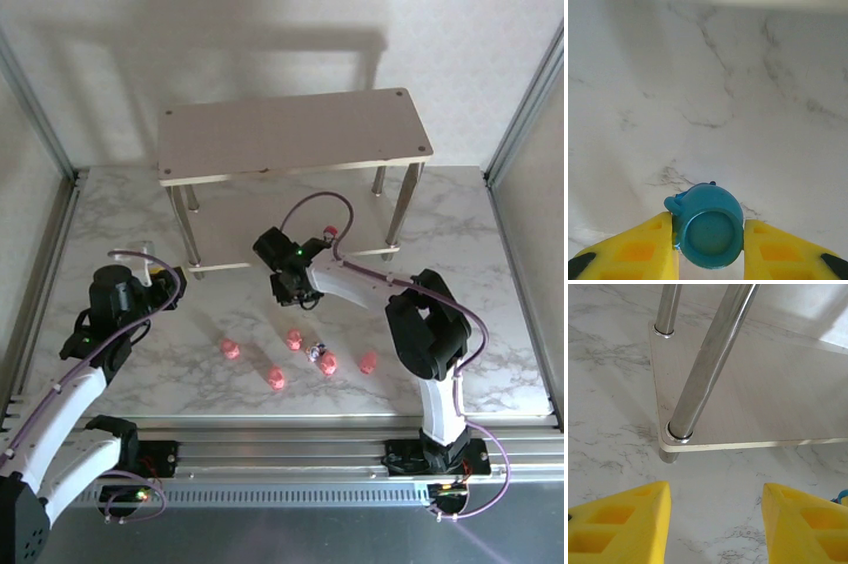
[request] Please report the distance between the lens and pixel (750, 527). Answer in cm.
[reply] 28.0 centimeters.
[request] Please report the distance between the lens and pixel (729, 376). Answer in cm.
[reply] 31.5 centimeters.
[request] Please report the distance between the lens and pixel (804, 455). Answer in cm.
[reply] 37.4 centimeters.
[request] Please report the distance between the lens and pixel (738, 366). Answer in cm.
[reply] 33.3 centimeters.
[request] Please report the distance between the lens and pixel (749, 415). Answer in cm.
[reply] 28.8 centimeters.
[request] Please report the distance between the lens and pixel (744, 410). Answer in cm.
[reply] 29.0 centimeters.
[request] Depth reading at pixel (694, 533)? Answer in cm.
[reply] 25.6 centimeters.
